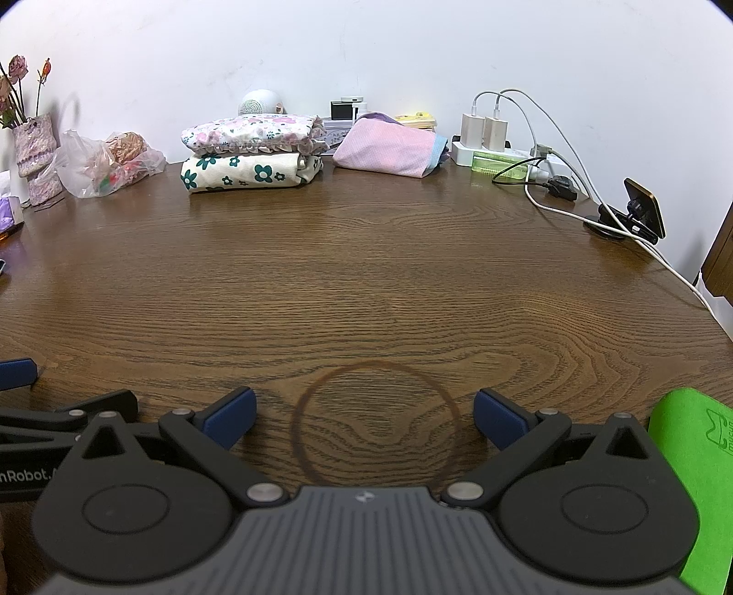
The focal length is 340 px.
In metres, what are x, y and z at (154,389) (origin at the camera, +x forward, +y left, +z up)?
(0.156, 0.120, -0.044)

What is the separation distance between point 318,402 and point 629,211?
0.435 meters

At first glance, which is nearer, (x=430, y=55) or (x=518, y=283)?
(x=518, y=283)

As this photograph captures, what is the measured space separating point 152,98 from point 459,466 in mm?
847

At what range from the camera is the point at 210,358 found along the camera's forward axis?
6.97 inches

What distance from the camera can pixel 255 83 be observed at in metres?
0.532

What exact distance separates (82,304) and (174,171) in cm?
43.9

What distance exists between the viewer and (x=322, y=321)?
0.204m

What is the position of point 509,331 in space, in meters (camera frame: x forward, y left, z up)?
(0.200, -0.087, -0.013)

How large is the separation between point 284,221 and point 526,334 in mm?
245

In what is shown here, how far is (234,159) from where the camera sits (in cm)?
37.4

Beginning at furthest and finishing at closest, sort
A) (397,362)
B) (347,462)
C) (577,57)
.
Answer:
(577,57) → (397,362) → (347,462)

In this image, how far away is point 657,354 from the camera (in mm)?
180

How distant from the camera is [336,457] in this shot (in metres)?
0.134

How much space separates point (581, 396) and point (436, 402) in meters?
0.085

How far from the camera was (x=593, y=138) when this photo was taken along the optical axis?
547 millimetres

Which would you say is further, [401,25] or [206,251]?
[401,25]

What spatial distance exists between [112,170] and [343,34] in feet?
1.654

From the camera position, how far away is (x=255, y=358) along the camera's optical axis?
0.178 metres

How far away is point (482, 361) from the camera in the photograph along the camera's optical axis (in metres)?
0.180

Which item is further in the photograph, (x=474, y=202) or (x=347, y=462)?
(x=474, y=202)

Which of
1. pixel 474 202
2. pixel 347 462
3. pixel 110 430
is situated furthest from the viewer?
pixel 474 202

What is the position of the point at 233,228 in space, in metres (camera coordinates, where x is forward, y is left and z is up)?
(0.311, 0.136, 0.081)
